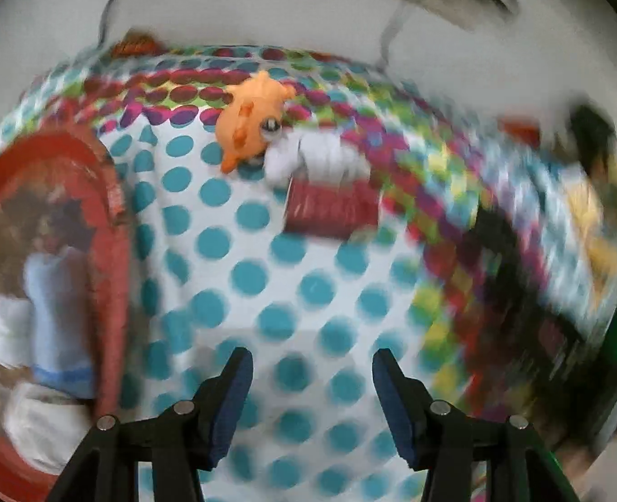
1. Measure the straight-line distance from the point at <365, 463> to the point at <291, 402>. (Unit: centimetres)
approx. 7.1 cm
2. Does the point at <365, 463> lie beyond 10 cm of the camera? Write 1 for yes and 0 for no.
1
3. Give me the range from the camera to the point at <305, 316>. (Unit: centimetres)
approx. 17.7 cm
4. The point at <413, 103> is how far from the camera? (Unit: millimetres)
approx. 289 mm
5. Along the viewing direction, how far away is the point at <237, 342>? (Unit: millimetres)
approx. 163 mm
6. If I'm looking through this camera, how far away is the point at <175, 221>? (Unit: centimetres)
approx. 18.2 cm
